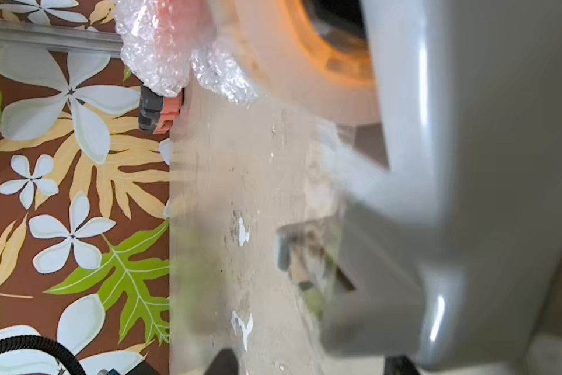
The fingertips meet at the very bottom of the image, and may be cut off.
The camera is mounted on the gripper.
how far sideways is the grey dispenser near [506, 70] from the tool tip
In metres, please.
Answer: Right 0.030m.
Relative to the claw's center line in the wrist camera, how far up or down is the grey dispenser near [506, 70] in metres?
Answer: Up 0.071m.
